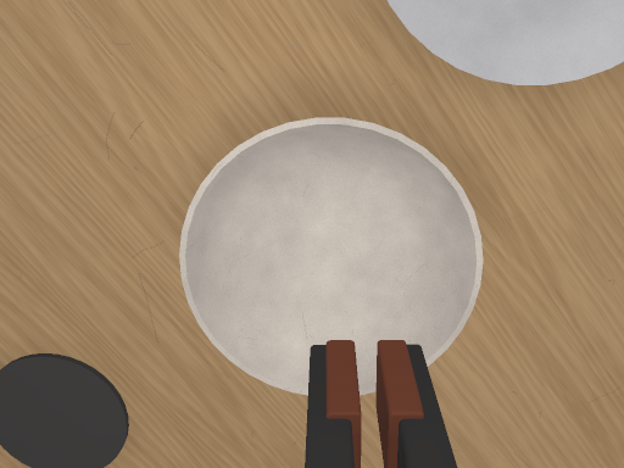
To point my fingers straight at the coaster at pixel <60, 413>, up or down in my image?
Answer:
down
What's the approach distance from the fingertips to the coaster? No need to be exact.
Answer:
roughly 16 cm
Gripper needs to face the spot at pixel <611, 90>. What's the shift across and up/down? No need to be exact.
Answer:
13 cm right, 6 cm up
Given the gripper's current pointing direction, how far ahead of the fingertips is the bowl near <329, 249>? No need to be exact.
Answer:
roughly 16 cm
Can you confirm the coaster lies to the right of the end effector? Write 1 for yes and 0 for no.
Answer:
0
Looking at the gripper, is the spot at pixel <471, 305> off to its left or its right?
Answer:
right
